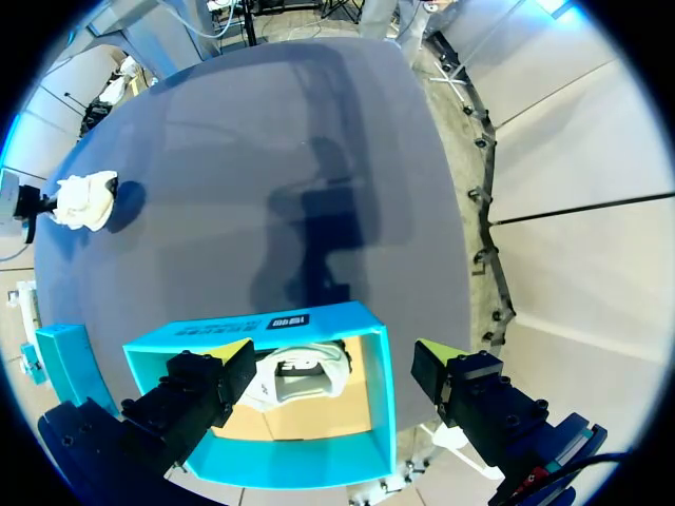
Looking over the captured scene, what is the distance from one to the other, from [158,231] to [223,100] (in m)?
0.30

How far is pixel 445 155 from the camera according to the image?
1.274 ft

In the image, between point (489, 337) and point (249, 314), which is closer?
point (249, 314)

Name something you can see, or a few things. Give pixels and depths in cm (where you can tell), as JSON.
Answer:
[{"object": "dark counter", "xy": [264, 137], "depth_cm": 35.2}, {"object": "blue shoebox", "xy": [382, 411]}, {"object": "white shoe", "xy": [301, 377], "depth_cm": 30.5}]

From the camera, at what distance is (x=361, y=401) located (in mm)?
363

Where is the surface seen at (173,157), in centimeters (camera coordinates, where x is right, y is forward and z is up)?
(-33.2, 33.2, 20.6)

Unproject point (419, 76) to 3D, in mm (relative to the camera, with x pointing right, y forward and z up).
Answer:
(647, 1211, 1412)

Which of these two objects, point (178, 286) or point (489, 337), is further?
point (489, 337)

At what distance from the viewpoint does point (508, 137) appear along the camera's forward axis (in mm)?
993

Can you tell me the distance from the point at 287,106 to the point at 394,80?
25.8 centimetres

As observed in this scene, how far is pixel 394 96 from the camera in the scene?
0.38 meters

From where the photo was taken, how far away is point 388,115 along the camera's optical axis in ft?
1.23

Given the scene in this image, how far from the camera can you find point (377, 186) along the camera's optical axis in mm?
372

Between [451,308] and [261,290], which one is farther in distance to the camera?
[451,308]

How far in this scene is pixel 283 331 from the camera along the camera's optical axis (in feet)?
0.83

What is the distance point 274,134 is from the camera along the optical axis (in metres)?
0.35

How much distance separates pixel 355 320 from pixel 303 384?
0.440 ft

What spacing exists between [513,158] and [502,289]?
89.5 cm
